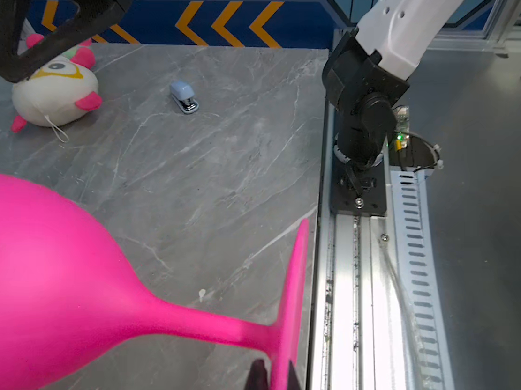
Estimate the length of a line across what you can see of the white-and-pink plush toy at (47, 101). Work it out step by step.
Physical span ≈ 14.4 cm
Edges: (11, 126), (92, 72)
Apparent span = √((92 − 11)² + (126 − 72)²) = 97 px
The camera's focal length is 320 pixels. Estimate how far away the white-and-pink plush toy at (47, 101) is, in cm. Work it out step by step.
Distance from the camera = focal length × physical span ÷ apparent span = 320 × 14.4 ÷ 97 = 47.5 cm
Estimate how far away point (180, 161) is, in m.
0.467
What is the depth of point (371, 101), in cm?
32.8
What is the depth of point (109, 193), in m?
0.443
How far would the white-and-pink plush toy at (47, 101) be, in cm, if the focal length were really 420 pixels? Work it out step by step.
Distance from the camera = focal length × physical span ÷ apparent span = 420 × 14.4 ÷ 97 = 62.4 cm
